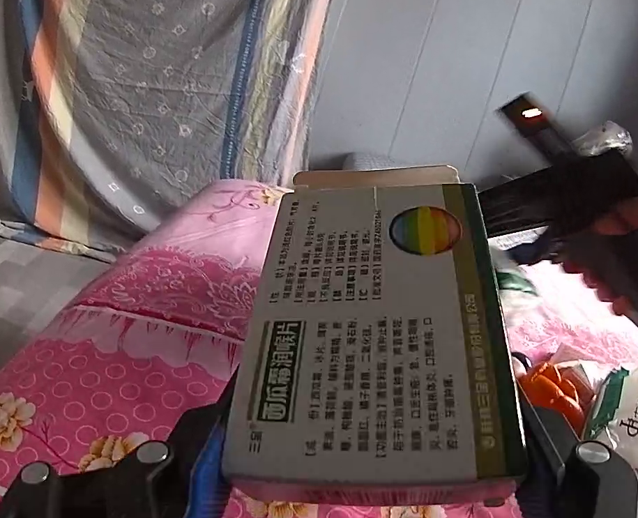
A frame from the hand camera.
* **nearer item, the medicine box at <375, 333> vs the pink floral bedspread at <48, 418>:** medicine box
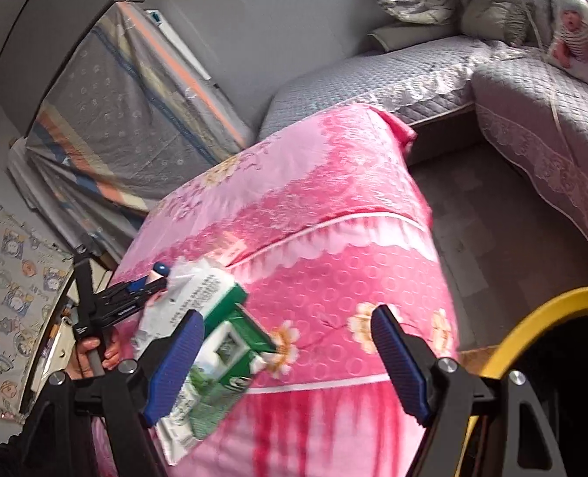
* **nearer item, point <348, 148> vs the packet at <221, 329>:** packet at <221, 329>
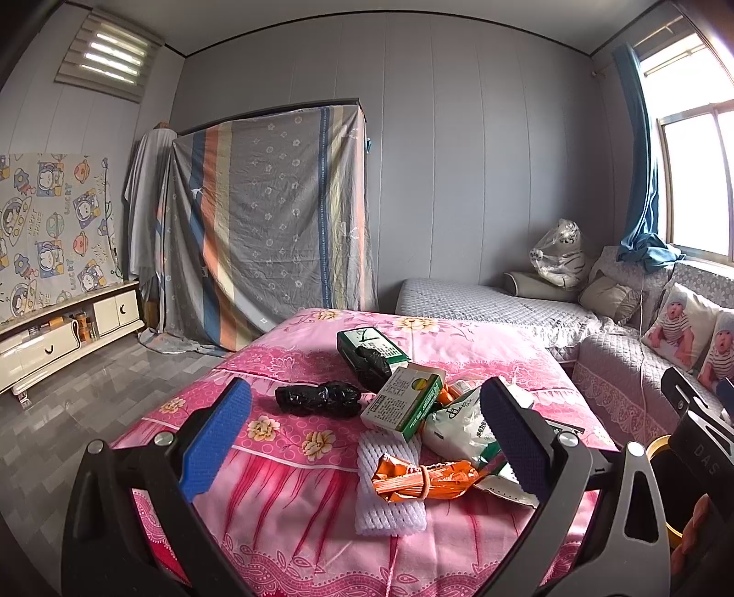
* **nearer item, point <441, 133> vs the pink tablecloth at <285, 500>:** pink tablecloth at <285, 500>
